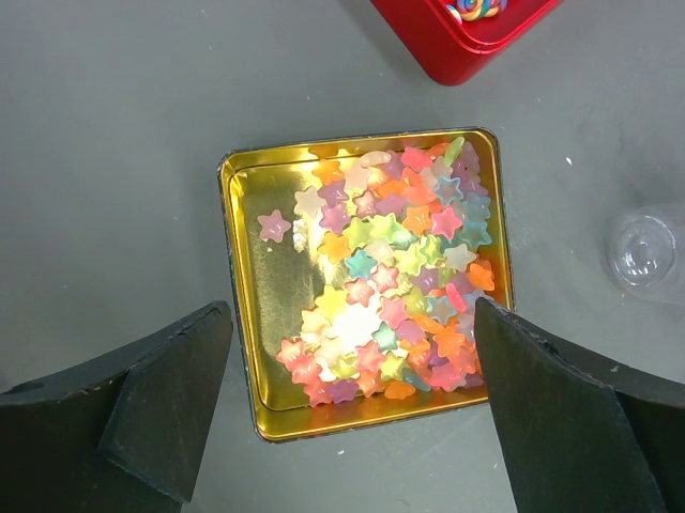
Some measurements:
Q: Looking at this photo, is point 115,283 farther from the camera than point 575,331?
A: no
Q: Estimate the true distance between point 214,332 and point 115,283. Give it in centimetres.
A: 18.4 cm
Q: I want to know how far point 290,242 is from the camera. Give it in centimetres.
A: 28.6 cm
Q: What's the depth of point 214,332 in this frame in centimetres?
A: 13.2 cm
Q: distance camera point 40,52
Give it in centimetres.
A: 26.8 cm
Q: Check: point 245,270 nearer than 13 cm to camera?
A: no
Q: Distance of point 290,242 relative to point 245,270 in centimetres?
A: 3.6 cm
